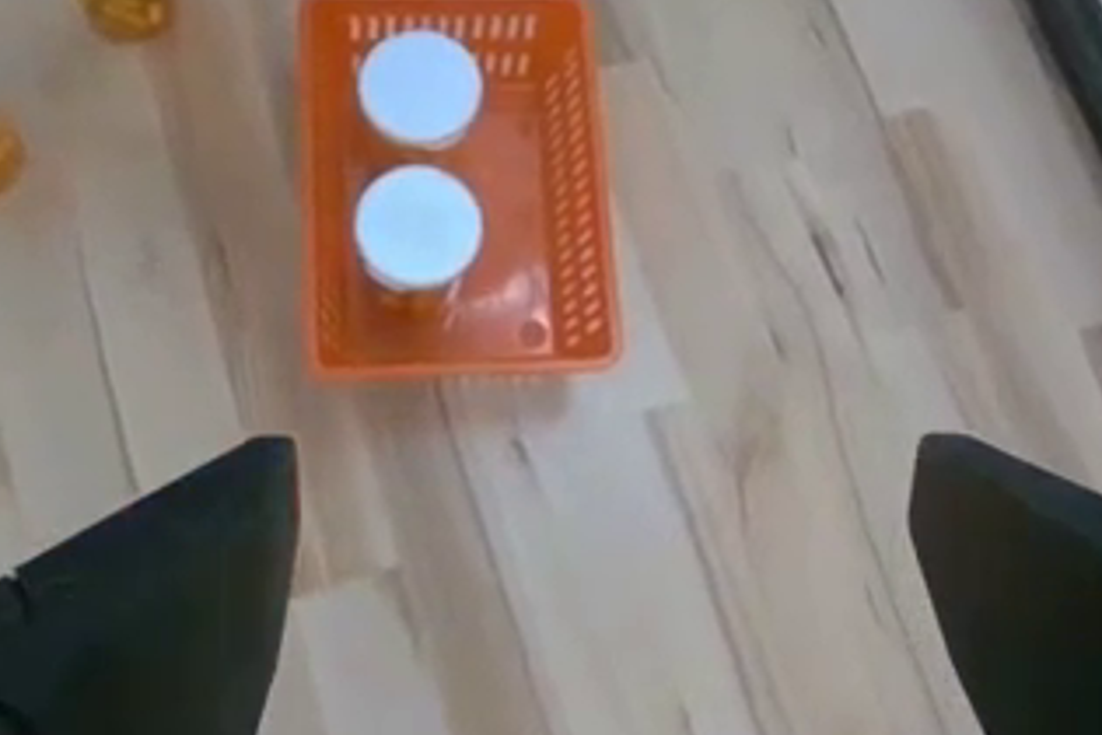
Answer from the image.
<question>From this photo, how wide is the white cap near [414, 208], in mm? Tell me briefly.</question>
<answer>Somewhere near 44 mm.</answer>
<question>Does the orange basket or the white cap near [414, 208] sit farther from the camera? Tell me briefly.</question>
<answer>It would be the orange basket.</answer>
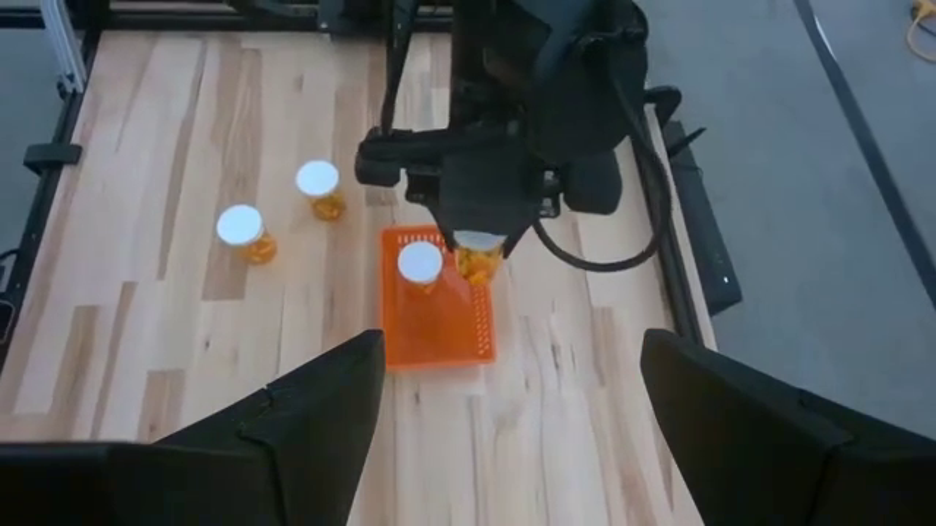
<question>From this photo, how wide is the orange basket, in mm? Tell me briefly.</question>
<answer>Somewhere near 121 mm.</answer>
